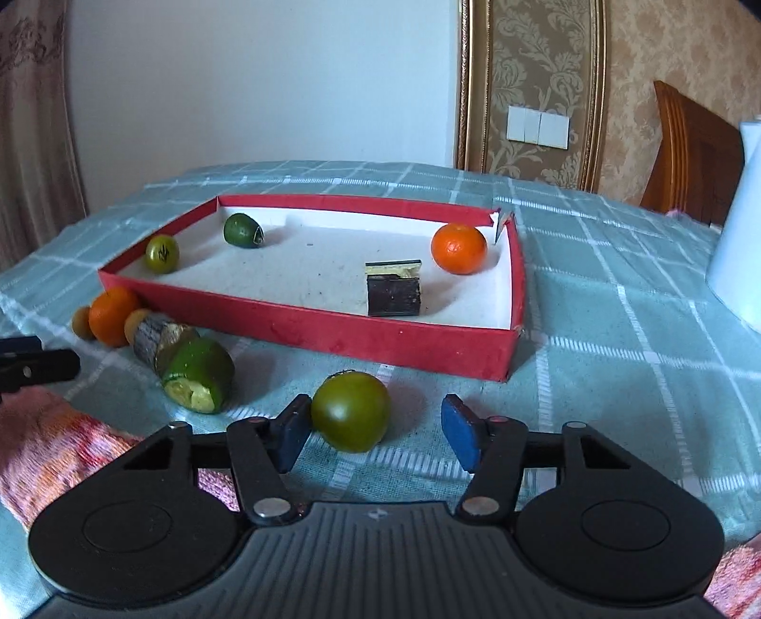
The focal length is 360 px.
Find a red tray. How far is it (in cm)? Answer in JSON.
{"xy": [381, 341], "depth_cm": 18.3}
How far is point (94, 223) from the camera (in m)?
0.450
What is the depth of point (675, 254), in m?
0.353
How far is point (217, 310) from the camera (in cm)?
20.3
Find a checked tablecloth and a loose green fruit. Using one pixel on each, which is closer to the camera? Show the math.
Checked tablecloth: pixel (619, 343), depth ≈ 20.9 cm
Loose green fruit: pixel (351, 411), depth ≈ 13.9 cm
Comparison: 13.9 < 20.9
Closer: loose green fruit
